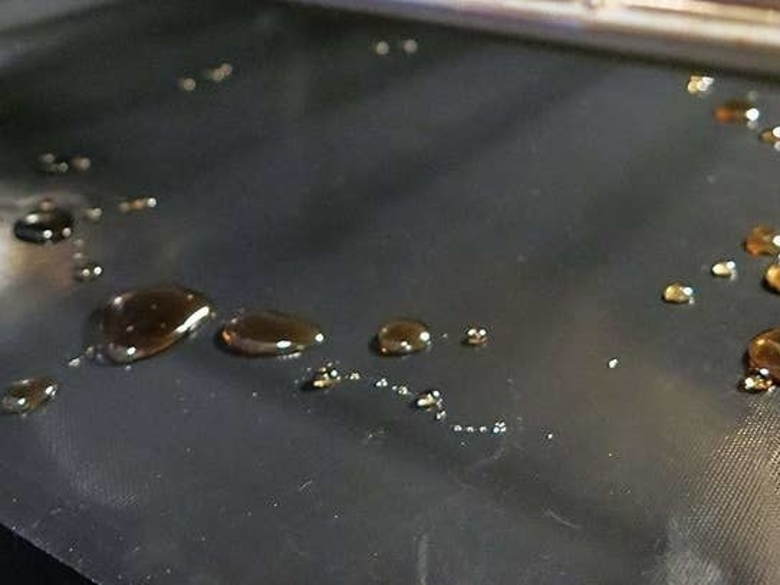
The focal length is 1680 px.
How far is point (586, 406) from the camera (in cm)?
42.0
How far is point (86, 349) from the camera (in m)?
0.44
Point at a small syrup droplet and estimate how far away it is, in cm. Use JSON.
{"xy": [148, 322], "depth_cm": 45.3}
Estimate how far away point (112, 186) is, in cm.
54.2
